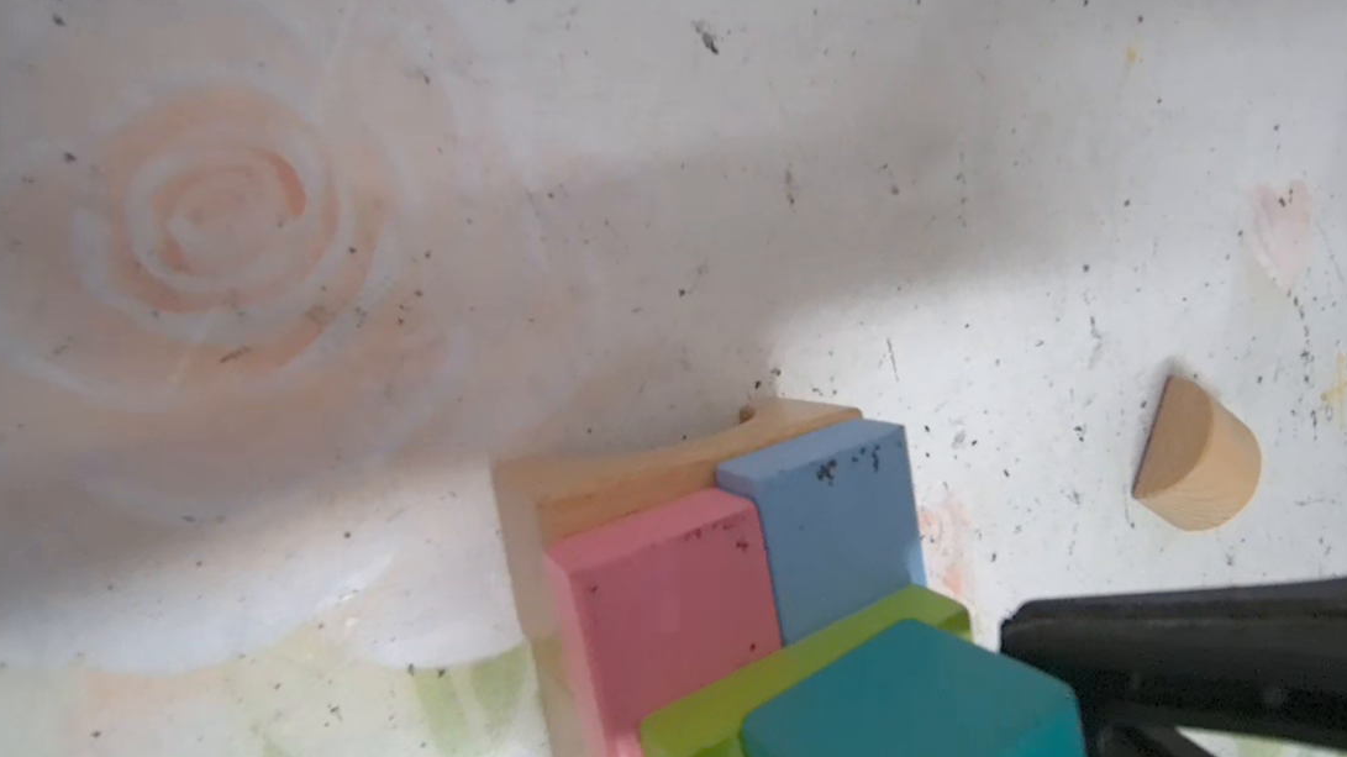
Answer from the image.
If only the left half of the picture were blacked out, would the half-round tan block near <1198, 458> be mostly blacked out too? Answer: no
Which of the pink brick near <658, 600> or the half-round tan block near <1198, 458> would a right-to-left scan of the image pass over first? Answer: the half-round tan block
Using a heat-style depth colormap where near is light and far is dark, would the half-round tan block near <1198, 458> or the pink brick near <658, 600> be the lighter patch? Answer the half-round tan block near <1198, 458> or the pink brick near <658, 600>. Answer: the pink brick
